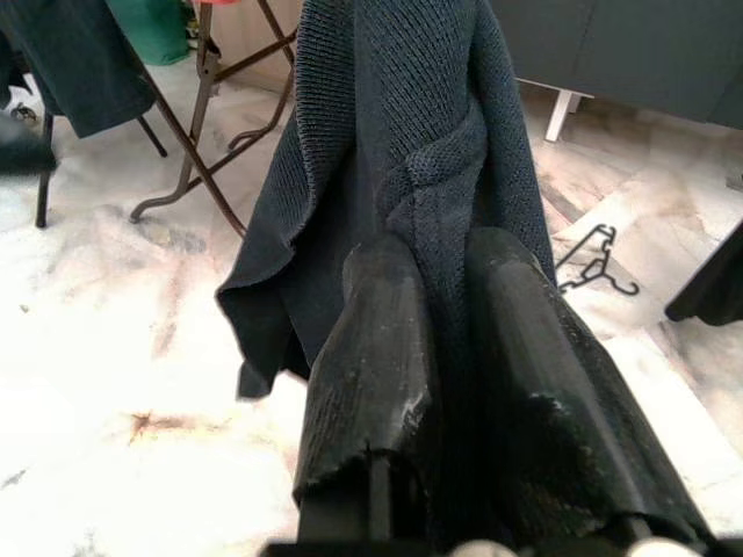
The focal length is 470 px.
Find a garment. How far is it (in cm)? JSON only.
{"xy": [71, 41], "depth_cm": 53.1}
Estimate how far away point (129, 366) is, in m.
0.955
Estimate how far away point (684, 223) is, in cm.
126.8
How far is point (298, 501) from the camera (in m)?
0.063
